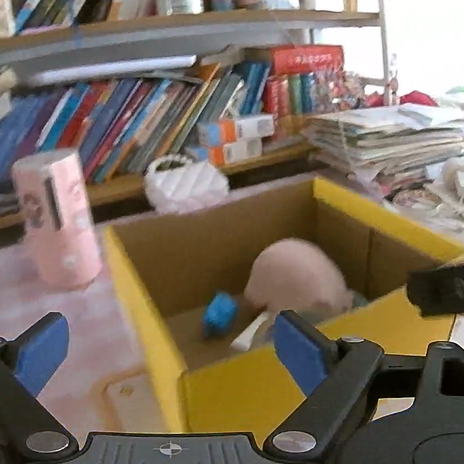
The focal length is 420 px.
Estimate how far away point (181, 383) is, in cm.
20.7
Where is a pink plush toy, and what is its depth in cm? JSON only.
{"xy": [295, 274], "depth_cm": 37.4}
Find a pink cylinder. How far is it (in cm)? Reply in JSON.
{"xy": [56, 217], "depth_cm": 48.9}
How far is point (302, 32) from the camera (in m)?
1.07
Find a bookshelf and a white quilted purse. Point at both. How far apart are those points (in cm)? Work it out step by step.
Bookshelf: at (143, 122), depth ≈ 79.4 cm
White quilted purse: at (185, 181), depth ≈ 71.2 cm
Difference in the image plane ≈ 14.5 cm
Depth difference = 79.4 - 71.2 = 8.2 cm
Distance = √(difference in the image plane² + depth difference²) = √(14.5² + 8.2²) = 16.7 cm
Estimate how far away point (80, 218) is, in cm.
51.4
